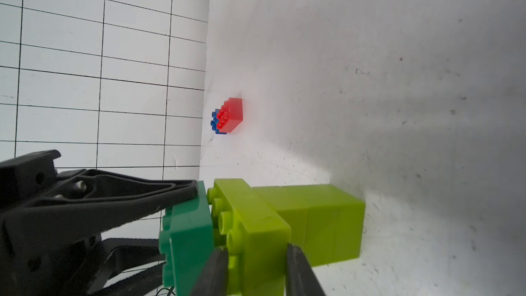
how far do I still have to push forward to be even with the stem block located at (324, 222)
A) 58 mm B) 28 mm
B) 28 mm
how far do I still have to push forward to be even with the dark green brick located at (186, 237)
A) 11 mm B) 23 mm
A) 11 mm
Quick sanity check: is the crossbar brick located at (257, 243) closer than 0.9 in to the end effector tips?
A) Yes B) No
A) Yes
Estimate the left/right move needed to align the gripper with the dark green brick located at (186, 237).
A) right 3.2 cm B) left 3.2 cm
B) left 3.2 cm
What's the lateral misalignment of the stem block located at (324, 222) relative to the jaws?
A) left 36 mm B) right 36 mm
B) right 36 mm
